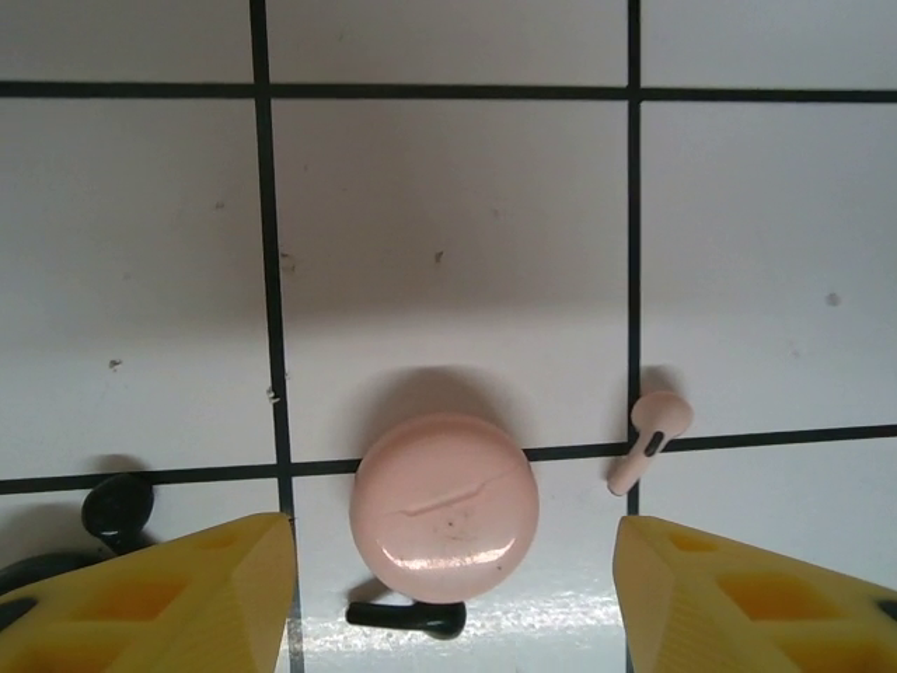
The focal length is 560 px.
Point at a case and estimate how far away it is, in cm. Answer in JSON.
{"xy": [444, 508], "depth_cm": 13.6}
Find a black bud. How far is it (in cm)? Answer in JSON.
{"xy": [407, 614], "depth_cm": 15.2}
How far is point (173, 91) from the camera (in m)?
0.139
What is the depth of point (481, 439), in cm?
14.0
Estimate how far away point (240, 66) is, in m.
0.140
